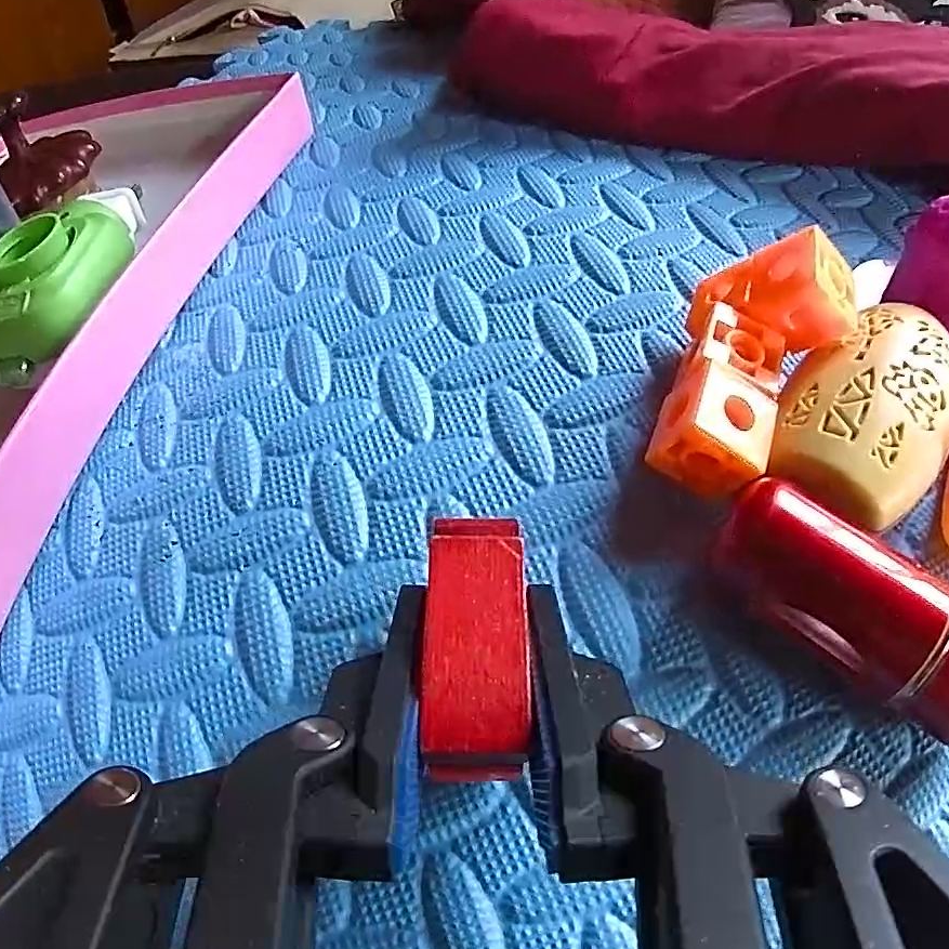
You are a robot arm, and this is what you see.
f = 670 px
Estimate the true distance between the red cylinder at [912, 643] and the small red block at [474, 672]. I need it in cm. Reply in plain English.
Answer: The real-world distance between the red cylinder at [912, 643] and the small red block at [474, 672] is approximately 7.8 centimetres.
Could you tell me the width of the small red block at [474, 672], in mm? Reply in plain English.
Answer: The width of the small red block at [474, 672] is 16 millimetres.
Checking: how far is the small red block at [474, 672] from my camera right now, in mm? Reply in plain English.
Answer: The distance from the camera to the small red block at [474, 672] is 94 millimetres.
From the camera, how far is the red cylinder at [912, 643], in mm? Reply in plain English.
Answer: Relative to the camera, the red cylinder at [912, 643] sits at a depth of 95 millimetres.
